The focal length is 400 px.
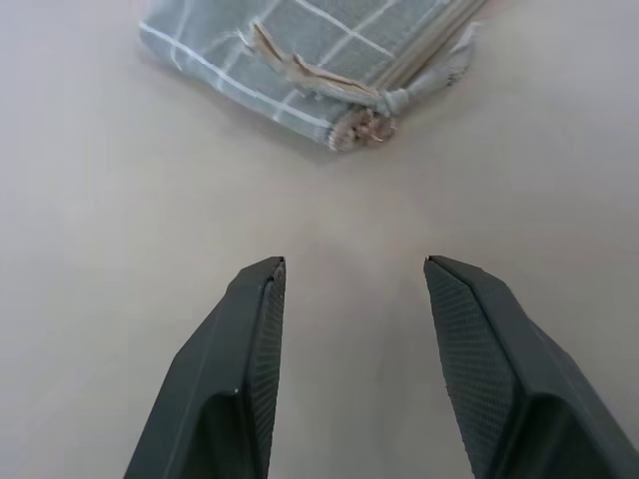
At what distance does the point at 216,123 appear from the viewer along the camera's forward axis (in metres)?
0.150

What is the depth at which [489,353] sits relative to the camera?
6.5 cm

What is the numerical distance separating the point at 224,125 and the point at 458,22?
100mm

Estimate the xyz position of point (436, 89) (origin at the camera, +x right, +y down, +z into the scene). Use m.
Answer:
(0.041, -0.054, 0.139)

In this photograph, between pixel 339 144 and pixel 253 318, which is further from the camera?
pixel 339 144

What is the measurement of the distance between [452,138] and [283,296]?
0.248 feet

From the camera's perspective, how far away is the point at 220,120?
15.0cm

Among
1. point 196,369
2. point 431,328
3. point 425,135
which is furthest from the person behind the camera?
point 425,135

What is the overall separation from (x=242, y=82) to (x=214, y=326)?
0.113 metres

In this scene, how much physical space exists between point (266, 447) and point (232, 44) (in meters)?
0.152

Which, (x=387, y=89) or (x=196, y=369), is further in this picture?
(x=387, y=89)

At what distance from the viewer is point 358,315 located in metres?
0.093

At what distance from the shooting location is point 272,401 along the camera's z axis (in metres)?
0.069

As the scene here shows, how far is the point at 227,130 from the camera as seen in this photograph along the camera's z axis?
0.483 feet

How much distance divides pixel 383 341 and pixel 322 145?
0.075 metres

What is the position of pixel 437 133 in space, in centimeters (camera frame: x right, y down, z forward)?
(3.9, -3.6, 13.0)

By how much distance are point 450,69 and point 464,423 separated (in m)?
0.120

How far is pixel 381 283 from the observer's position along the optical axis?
0.099 m

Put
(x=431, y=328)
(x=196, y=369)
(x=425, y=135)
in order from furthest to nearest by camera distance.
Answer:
(x=425, y=135), (x=431, y=328), (x=196, y=369)

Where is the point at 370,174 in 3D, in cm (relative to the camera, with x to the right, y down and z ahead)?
(1.6, -2.2, 12.6)

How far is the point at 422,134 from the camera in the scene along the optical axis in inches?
5.15

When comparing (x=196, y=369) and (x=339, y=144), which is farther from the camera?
(x=339, y=144)

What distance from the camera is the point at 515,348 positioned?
62 mm
